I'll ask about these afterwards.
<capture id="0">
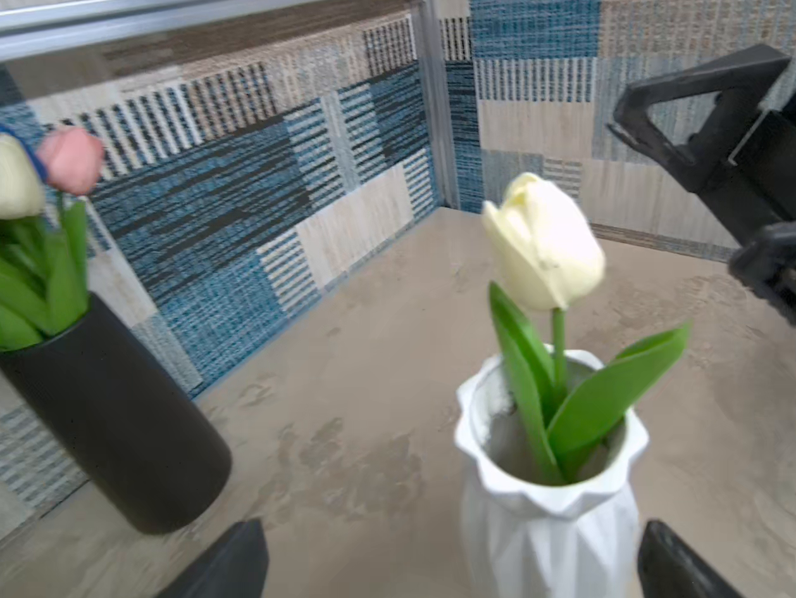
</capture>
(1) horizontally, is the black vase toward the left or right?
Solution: left
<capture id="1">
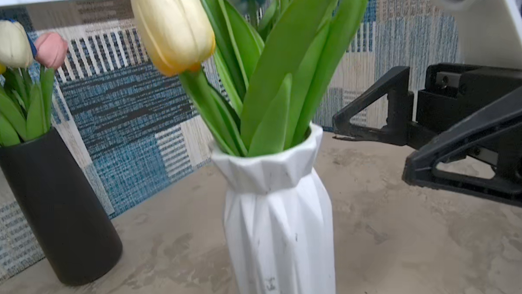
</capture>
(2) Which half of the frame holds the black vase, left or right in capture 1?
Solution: left
